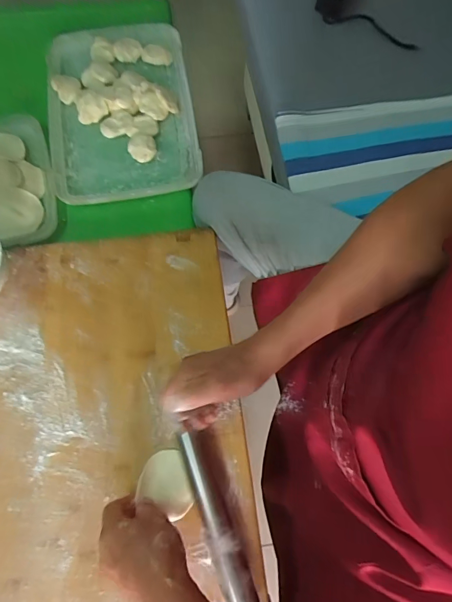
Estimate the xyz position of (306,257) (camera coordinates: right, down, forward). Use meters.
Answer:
(0.108, -0.058, 0.518)

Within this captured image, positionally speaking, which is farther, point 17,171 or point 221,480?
point 17,171

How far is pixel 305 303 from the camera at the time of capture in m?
0.393

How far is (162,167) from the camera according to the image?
66.3cm

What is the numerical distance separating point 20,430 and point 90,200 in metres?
0.362

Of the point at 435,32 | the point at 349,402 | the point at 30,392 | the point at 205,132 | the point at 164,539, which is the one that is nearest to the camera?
the point at 164,539

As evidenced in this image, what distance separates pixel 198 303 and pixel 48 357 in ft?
0.720

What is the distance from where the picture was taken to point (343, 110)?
668mm

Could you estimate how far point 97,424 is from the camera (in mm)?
499

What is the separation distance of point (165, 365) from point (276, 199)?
284 millimetres

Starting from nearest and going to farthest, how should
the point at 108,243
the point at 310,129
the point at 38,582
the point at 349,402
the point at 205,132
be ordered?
the point at 349,402
the point at 38,582
the point at 108,243
the point at 310,129
the point at 205,132

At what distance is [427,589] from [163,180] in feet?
2.090

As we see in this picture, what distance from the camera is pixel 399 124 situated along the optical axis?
67.0cm

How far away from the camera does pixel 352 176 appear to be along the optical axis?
0.647 m

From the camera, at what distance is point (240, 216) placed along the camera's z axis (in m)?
0.564

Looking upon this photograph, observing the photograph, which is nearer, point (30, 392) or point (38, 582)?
point (38, 582)

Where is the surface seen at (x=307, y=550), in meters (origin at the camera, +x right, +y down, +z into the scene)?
(0.103, 0.316, 0.487)

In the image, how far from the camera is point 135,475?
18.97 inches

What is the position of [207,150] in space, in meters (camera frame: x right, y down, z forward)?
(-0.060, -0.498, 1.275)

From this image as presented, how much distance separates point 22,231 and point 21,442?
0.324 metres

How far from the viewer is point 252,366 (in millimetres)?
400

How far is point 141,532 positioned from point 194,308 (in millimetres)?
285

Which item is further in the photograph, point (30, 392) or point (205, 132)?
point (205, 132)
